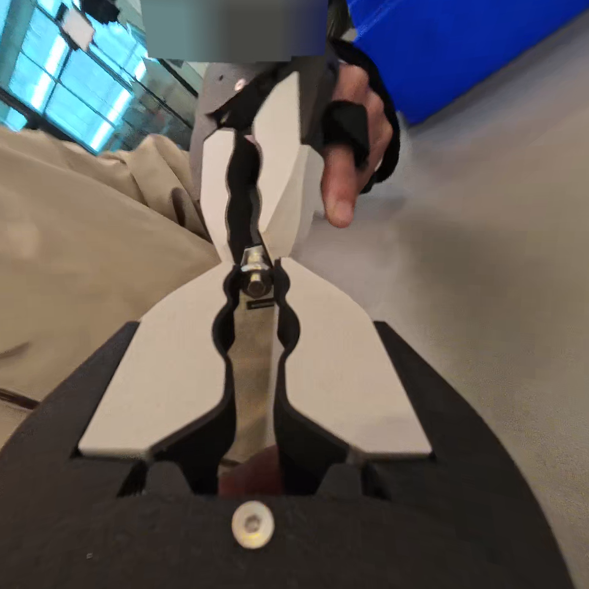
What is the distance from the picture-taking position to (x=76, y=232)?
0.977 feet

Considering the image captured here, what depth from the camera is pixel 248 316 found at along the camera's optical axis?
0.362 m

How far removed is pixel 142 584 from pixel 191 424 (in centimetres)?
2.6

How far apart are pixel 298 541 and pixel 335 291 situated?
2.82 inches

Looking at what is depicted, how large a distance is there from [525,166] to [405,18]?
5.53 inches

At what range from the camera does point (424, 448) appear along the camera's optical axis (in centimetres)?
6.7

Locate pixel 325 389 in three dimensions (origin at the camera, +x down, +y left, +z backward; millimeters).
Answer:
(21, -6, -77)

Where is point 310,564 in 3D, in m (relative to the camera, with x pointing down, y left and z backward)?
(0.036, -0.002, -0.046)

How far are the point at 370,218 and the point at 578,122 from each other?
0.139 m

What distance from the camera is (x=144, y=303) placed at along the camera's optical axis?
0.308m

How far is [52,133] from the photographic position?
1.213 meters

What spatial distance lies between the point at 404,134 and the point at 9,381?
39.5 cm

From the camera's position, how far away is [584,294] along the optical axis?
17.6 centimetres

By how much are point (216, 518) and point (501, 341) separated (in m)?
0.181

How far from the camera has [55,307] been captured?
0.262m

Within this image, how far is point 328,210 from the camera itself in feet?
0.533

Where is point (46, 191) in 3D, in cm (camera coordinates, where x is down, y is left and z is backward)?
(-10.0, 24.0, -30.0)

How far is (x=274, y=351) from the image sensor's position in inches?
11.95
